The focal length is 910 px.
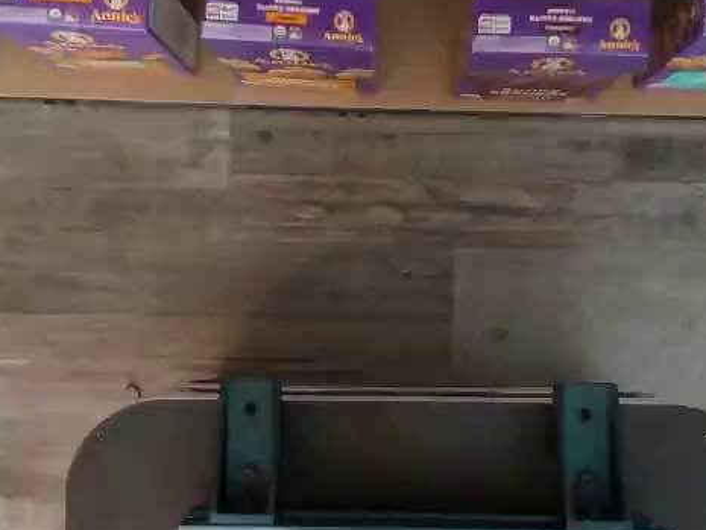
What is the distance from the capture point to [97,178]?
1.007 metres

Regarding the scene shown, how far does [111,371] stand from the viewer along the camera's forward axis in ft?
3.316

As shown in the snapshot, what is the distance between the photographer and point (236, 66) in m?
0.816

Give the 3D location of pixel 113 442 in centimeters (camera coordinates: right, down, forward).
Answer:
(-17.5, 12.9, 67.0)

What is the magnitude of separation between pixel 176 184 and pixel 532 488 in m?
0.532

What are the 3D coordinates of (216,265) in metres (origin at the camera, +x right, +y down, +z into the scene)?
(-0.151, 0.000, 1.006)

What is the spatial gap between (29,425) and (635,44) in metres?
0.735

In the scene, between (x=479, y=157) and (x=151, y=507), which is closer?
(x=151, y=507)

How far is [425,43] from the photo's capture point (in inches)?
36.24

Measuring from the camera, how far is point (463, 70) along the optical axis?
0.806m

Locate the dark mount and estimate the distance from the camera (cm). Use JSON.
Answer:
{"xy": [422, 489], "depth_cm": 66.4}

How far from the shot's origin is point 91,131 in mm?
1006

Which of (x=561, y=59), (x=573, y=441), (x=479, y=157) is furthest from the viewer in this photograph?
(x=479, y=157)

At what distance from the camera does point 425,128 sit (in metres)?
0.997

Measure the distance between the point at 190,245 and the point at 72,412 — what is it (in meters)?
0.225

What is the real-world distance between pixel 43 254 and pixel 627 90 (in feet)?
2.114

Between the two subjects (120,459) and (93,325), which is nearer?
(120,459)

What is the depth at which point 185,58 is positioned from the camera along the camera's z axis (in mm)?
878
